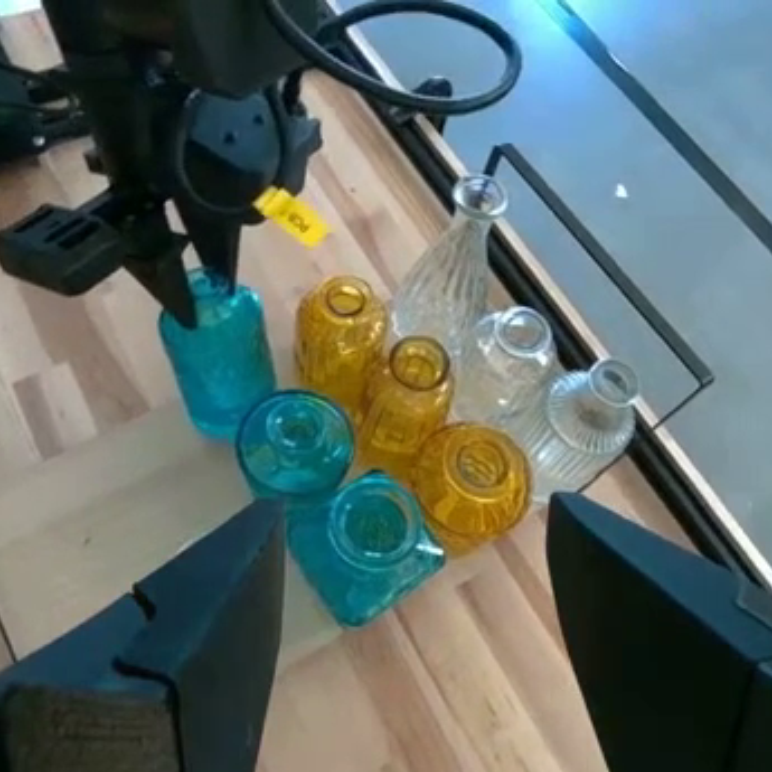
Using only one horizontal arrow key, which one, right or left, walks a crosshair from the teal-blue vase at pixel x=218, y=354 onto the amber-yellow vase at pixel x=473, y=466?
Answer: Right.
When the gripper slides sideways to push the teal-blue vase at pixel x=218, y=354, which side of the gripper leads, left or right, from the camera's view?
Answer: Left.
